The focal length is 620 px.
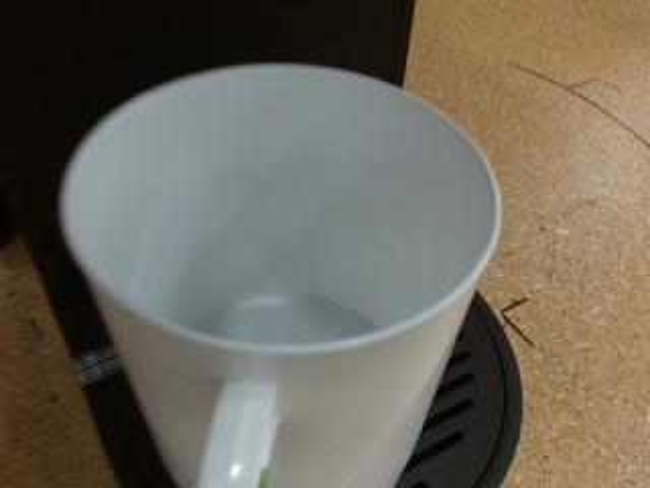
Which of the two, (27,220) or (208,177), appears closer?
(208,177)

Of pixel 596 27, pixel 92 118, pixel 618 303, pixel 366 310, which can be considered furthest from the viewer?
pixel 596 27

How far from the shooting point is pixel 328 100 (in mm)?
133

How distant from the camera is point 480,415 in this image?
0.17 metres

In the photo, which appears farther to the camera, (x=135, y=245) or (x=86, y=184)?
(x=135, y=245)

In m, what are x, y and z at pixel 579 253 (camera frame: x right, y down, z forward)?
(0.101, 0.004, 0.258)

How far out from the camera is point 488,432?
0.17 meters

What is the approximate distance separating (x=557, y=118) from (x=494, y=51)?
2.72 inches

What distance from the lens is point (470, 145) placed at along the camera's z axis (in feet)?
0.38

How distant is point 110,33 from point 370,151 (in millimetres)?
63

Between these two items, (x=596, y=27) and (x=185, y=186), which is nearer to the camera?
(x=185, y=186)

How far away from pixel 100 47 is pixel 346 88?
0.06m

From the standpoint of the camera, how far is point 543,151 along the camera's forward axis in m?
0.31

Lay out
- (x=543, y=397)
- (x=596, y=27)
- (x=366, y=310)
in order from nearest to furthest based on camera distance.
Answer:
(x=366, y=310) < (x=543, y=397) < (x=596, y=27)

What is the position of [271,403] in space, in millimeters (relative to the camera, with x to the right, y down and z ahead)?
(-9, 22, 86)

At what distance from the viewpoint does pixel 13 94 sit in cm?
13.8

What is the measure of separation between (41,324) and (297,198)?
11.9 centimetres

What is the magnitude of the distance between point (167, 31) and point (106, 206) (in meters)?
0.05

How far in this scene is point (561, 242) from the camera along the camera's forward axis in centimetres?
26.2

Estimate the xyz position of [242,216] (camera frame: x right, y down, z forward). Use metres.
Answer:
(-0.023, -0.007, 0.153)

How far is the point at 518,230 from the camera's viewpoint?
266mm

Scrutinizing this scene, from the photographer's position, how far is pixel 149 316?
8.7 centimetres

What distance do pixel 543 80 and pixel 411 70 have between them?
7.4 cm
